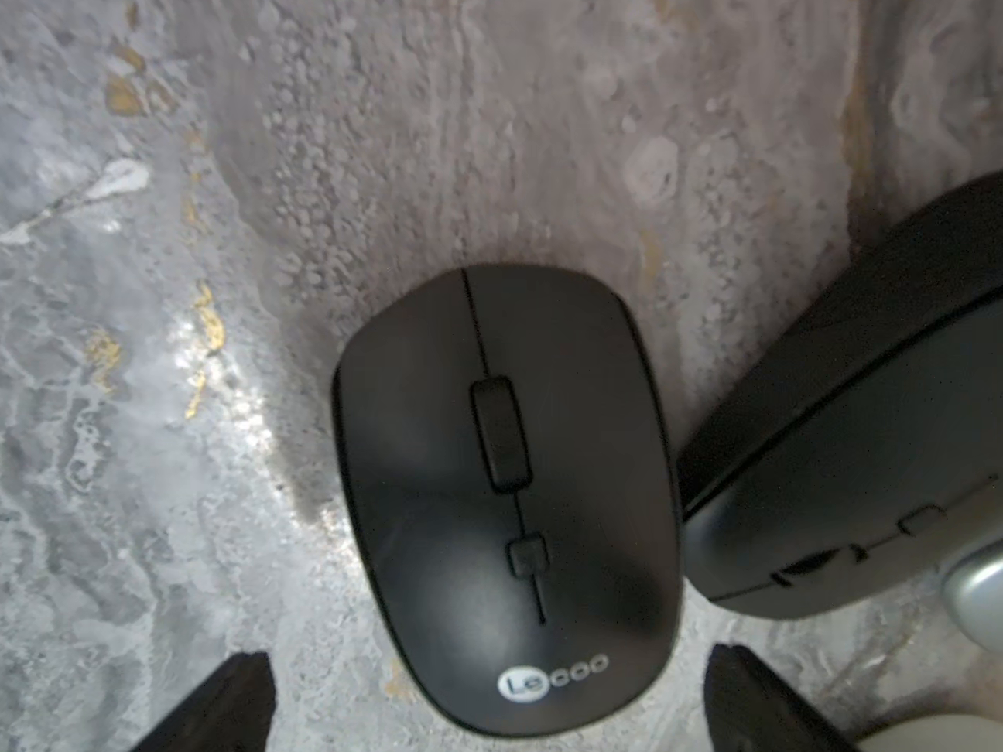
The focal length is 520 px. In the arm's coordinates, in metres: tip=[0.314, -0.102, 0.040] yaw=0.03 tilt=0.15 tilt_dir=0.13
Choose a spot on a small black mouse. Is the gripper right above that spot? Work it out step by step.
Small black mouse: at (509, 482)
Spot straight below the gripper: (488, 666)
Error right in the picture ≈ 0.004 m
Error up in the picture ≈ 0.035 m
Picture right, in the arm's axes = (cos(yaw), sin(yaw)) = (cos(0.03), sin(0.03)) = (1.000, 0.030)
Picture up, in the arm's axes = (-sin(yaw), cos(yaw)) = (-0.030, 1.000)
Move = error right × picture right + error up × picture up = 0.004 × (1.000, 0.030) + 0.035 × (-0.030, 1.000) = (0.003, 0.035) m
Target = tip + move = (0.314, -0.102) + (0.003, 0.035) = (0.317, -0.067) m
Distance to move = √(0.003² + 0.035²) = 0.035 m
Lined up (within 0.02 m)? 0.035 ≥ 0.02, so no
